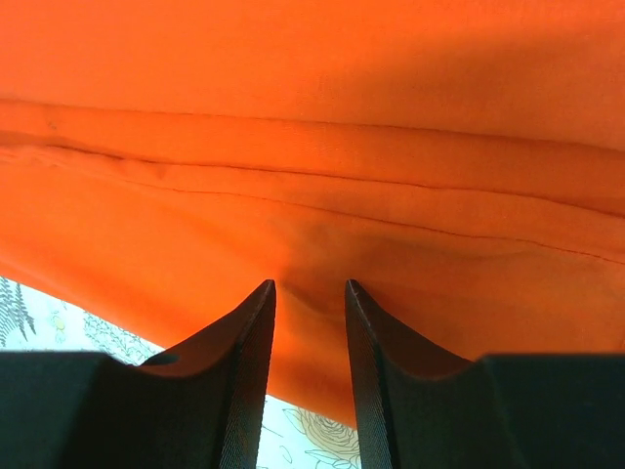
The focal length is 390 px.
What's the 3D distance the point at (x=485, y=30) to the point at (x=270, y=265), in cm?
11.4 cm
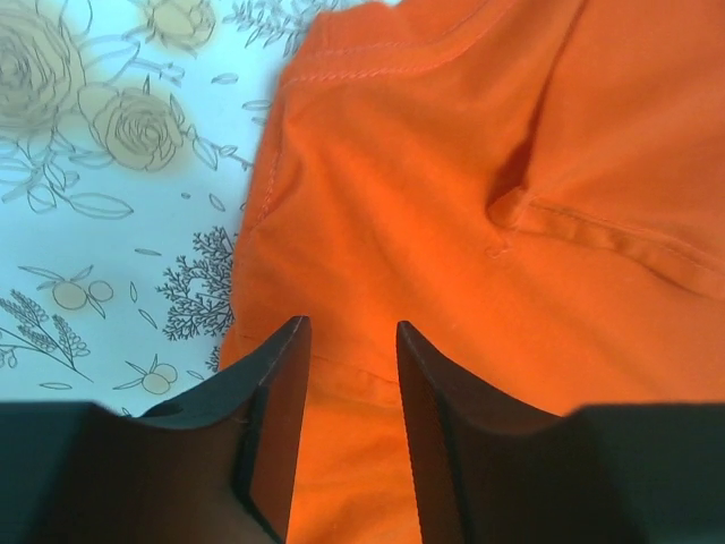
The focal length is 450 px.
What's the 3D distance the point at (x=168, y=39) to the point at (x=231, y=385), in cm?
12.2 cm
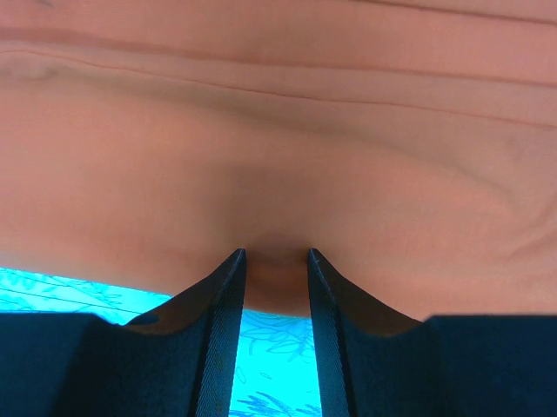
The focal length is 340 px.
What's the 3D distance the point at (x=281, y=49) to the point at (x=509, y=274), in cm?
13.4 cm
